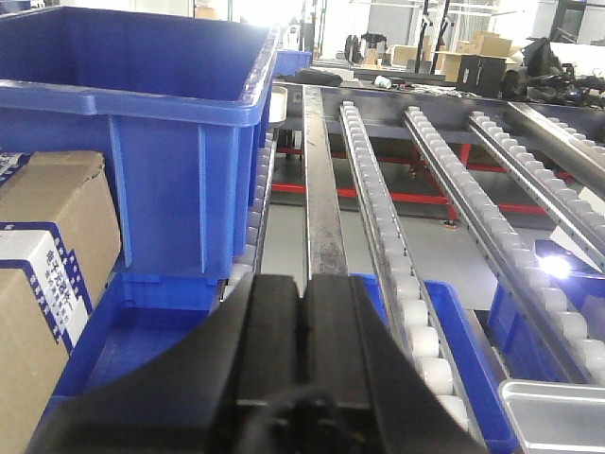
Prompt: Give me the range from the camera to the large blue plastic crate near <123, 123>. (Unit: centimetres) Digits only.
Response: 34.9

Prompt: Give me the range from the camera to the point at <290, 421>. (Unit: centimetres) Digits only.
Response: 7.4

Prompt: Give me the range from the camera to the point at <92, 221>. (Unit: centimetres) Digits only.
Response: 34.7

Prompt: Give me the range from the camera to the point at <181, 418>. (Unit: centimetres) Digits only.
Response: 6.0

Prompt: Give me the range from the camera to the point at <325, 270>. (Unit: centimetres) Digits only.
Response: 43.9

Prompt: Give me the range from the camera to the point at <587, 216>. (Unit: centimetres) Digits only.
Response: 64.5

